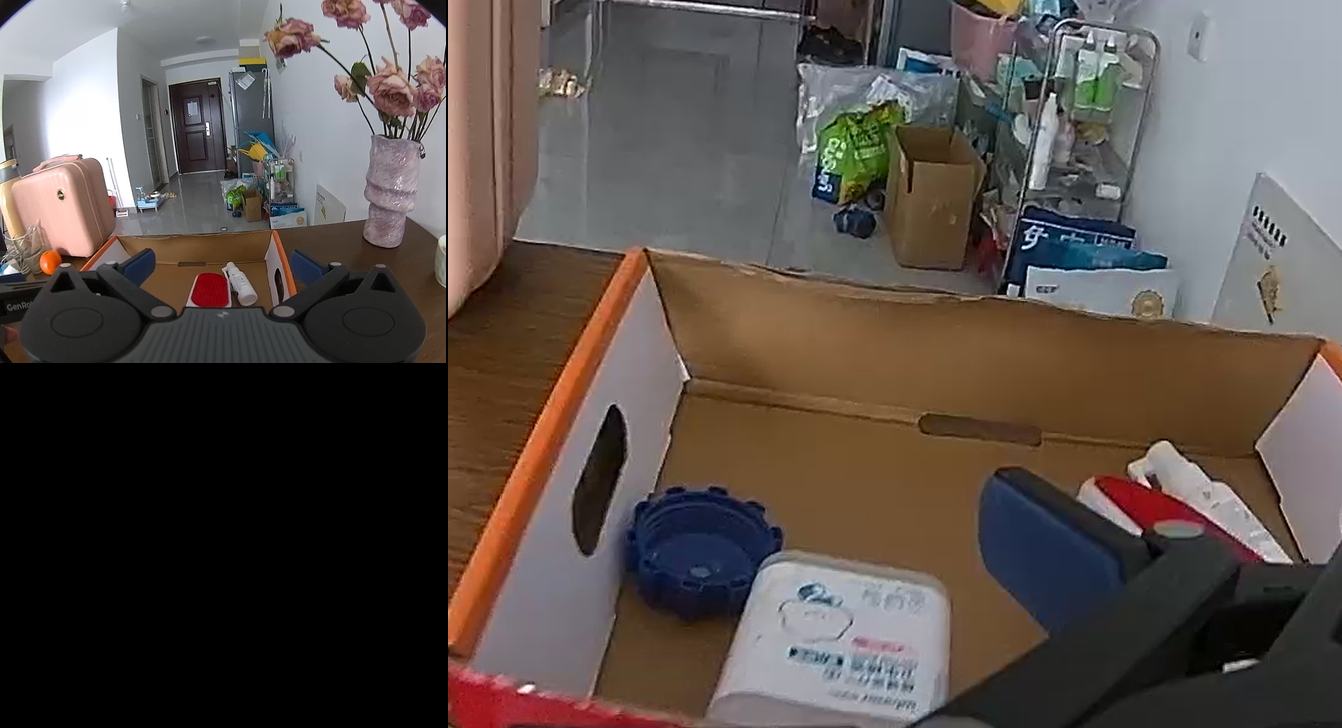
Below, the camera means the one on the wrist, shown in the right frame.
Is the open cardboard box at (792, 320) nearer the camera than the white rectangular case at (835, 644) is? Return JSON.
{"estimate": false}
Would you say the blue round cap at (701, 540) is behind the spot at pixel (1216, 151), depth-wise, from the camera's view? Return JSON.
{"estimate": false}
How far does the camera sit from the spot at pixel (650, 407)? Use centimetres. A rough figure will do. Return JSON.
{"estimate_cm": 36}
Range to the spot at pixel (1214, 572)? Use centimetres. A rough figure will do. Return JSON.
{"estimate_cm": 10}
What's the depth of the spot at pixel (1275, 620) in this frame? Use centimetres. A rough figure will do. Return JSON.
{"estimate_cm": 9}
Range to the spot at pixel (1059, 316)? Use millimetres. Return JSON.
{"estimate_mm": 397}
